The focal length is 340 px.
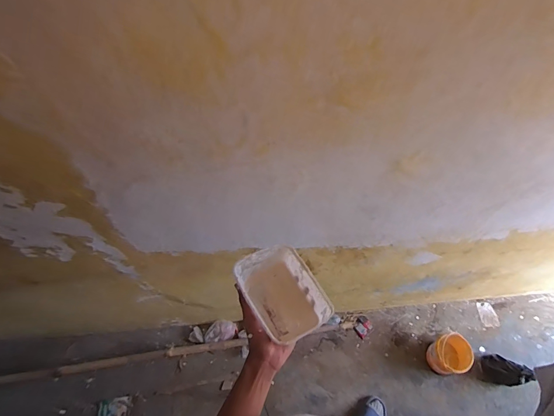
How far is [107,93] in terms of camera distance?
1.774ft

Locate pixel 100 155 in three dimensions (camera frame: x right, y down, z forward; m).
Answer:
(-0.314, -0.095, 0.657)

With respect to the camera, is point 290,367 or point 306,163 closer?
point 306,163

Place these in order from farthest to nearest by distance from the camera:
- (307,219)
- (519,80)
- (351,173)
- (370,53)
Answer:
(307,219) > (351,173) > (519,80) > (370,53)

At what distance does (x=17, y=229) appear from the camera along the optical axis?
0.823 m

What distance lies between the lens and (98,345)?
1.516m

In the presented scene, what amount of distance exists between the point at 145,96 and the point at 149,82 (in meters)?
0.029

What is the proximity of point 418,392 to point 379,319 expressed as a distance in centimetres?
35.0

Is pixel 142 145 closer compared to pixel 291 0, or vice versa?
pixel 291 0

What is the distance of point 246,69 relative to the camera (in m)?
0.506

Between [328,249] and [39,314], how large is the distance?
3.935ft

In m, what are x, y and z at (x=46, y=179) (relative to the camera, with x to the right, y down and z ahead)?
(-0.429, -0.054, 0.697)

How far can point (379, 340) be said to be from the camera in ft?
5.173

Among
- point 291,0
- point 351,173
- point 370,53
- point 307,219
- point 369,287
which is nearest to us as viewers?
point 291,0

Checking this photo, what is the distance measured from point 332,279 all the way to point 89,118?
946mm

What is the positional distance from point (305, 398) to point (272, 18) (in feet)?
4.850

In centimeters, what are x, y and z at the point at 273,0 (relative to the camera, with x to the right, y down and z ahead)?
(-0.2, -25.9, 43.0)

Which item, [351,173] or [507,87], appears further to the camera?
[351,173]

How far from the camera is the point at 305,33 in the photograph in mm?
465

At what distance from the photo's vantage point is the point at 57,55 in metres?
0.490

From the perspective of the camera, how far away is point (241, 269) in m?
0.623

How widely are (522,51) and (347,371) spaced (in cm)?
142.0

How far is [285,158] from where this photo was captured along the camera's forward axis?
688 millimetres
